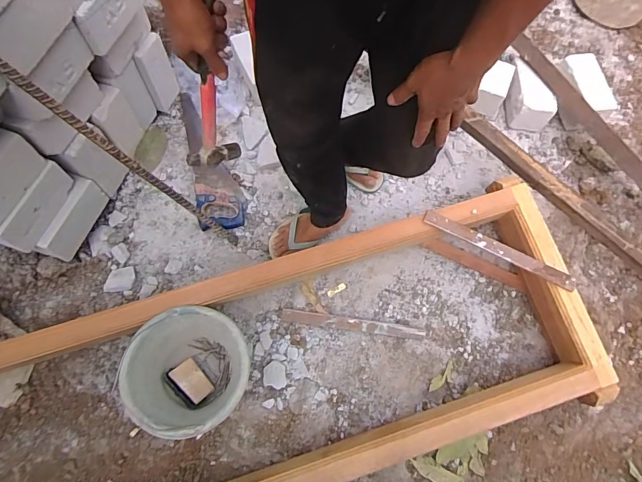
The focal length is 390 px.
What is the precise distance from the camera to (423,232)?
95.5 centimetres

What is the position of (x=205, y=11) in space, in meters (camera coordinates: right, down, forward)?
(-0.144, -0.284, 0.482)

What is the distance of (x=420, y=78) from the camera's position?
0.490 meters

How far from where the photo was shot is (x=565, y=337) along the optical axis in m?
0.895

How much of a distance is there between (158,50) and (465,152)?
3.038 feet

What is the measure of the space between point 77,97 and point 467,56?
803mm

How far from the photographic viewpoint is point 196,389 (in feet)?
2.896

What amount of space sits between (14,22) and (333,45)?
0.558m

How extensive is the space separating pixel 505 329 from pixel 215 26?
94.9 centimetres

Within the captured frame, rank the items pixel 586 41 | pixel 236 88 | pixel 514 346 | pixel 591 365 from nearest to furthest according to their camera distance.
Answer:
pixel 591 365, pixel 514 346, pixel 236 88, pixel 586 41

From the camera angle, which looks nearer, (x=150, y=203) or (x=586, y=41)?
(x=150, y=203)

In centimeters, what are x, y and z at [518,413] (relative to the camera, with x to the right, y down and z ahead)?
(41.9, 36.7, 82.5)

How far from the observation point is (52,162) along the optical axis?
0.854 metres

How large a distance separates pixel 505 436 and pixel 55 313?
1138 mm

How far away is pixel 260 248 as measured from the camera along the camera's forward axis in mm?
1092

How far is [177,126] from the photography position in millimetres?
1166

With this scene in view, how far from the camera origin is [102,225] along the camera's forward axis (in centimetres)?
104.8

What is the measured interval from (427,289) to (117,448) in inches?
33.05

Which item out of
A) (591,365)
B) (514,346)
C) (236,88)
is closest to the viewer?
(591,365)

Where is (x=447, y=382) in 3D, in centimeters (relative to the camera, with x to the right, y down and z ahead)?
(31.9, 35.6, 97.5)

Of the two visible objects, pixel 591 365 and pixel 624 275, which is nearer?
pixel 591 365

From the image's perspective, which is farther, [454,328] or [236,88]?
[236,88]

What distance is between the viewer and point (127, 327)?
0.859m
